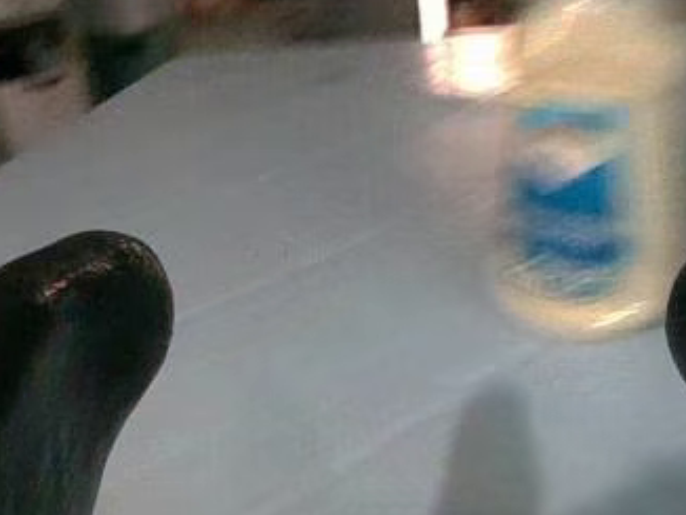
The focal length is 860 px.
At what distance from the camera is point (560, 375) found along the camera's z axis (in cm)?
27.9

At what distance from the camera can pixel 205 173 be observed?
19.93 inches

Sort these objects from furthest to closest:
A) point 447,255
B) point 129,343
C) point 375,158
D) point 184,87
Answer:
point 184,87, point 375,158, point 447,255, point 129,343

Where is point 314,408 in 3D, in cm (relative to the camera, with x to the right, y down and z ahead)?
(-0.9, 4.8, 27.8)

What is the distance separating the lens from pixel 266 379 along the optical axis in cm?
29.7

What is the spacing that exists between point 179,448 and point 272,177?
0.245m

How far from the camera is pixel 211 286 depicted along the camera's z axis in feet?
1.208

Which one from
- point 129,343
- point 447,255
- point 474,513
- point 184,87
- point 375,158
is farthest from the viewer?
point 184,87

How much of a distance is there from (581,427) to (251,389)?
0.357ft

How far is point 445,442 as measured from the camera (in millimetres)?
255

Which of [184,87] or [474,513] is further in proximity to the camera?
[184,87]

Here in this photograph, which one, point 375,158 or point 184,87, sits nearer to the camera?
point 375,158

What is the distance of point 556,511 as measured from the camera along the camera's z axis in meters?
0.224

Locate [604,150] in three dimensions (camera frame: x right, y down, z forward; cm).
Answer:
(7.9, -3.3, 25.6)

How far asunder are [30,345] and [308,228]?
0.342 metres

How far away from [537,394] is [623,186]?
0.070 m

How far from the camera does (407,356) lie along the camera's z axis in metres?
0.301

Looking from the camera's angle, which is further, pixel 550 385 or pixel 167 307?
pixel 550 385

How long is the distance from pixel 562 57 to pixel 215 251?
0.675ft

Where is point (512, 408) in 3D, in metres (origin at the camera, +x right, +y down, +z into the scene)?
(0.052, 0.047, 0.266)

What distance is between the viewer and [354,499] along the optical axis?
23.8 cm

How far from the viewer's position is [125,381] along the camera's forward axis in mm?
94

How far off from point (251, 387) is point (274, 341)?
3.0cm
